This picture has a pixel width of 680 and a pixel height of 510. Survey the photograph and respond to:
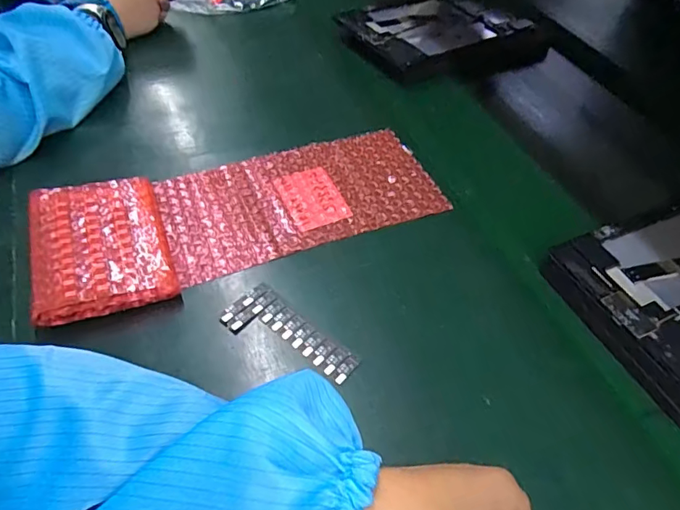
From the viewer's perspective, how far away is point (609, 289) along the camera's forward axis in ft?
1.21

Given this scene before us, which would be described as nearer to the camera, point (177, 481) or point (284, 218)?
point (177, 481)

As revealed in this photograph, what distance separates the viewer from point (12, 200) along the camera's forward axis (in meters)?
0.43

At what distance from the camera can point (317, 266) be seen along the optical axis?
39.3cm

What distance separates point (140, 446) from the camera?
0.725 feet

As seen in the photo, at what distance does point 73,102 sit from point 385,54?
352 mm

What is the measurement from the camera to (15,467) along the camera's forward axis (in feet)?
0.73

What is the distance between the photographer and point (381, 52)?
23.67 inches

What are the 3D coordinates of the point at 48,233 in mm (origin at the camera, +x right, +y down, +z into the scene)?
(-218, -16, 368)

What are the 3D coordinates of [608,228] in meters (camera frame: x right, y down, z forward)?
(0.227, -0.022, 0.417)

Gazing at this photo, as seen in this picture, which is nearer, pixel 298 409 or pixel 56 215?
pixel 298 409

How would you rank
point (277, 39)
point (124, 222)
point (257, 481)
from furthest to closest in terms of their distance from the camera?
point (277, 39) > point (124, 222) > point (257, 481)

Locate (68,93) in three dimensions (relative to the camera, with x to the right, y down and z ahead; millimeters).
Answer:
(-265, -157, 481)

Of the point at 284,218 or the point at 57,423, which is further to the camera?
the point at 284,218

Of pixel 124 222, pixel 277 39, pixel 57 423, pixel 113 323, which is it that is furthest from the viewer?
pixel 277 39

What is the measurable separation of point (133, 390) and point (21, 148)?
0.32 metres

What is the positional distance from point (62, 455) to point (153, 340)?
0.407 ft

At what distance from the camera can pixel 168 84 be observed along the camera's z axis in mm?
573

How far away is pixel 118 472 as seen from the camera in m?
0.21

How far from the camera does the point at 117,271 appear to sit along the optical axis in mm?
356

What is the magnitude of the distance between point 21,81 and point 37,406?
32.9 cm

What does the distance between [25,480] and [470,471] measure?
20.8cm

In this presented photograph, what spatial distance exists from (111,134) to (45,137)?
59mm
